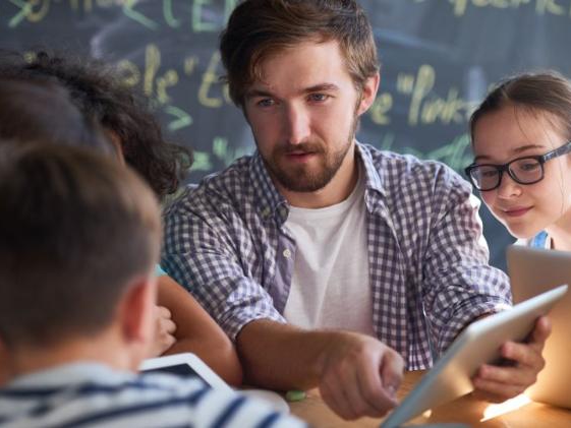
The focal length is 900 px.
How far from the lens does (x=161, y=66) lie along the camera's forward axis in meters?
2.67

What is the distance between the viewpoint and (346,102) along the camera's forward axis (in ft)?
6.15

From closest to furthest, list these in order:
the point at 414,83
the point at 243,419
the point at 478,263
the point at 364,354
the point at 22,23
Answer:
the point at 243,419
the point at 364,354
the point at 478,263
the point at 22,23
the point at 414,83

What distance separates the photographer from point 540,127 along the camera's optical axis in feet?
6.20

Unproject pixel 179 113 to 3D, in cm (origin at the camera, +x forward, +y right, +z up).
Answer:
(271, -32, 30)

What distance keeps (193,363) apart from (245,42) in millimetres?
766

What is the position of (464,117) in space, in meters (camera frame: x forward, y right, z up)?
(3.04, 0.61, 0.33)

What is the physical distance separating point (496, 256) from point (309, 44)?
1.55 m

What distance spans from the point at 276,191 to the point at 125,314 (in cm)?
110

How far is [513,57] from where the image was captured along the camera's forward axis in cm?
307

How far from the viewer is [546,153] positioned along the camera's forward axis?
189 centimetres

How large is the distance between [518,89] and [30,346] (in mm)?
1433

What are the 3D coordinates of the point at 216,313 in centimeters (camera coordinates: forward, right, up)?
(163, -13, -18)

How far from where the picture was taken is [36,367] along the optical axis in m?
0.75

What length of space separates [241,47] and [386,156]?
0.39 meters

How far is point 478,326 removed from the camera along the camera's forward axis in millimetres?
1047

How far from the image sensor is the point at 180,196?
1870 mm

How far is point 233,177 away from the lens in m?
1.90

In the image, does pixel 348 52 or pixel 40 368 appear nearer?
pixel 40 368

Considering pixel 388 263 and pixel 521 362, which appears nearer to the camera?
pixel 521 362

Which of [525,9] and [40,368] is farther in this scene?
[525,9]

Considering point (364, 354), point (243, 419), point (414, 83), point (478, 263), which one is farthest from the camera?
point (414, 83)

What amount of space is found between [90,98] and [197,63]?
3.83 feet
